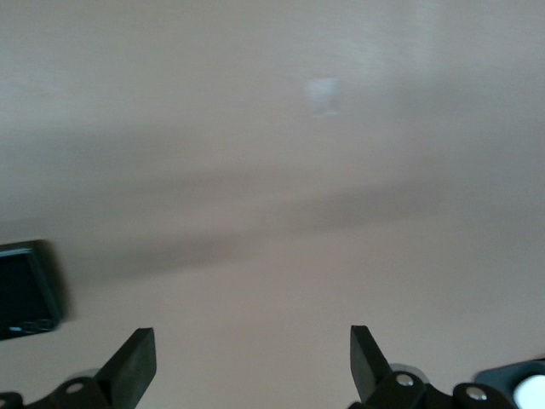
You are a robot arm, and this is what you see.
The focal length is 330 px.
How far would the fingers have to move in a straight line to touch the black phone at pixel (x=27, y=289)? Round it. Tell me briefly. Answer: About 23 centimeters from the black phone at pixel (x=27, y=289).
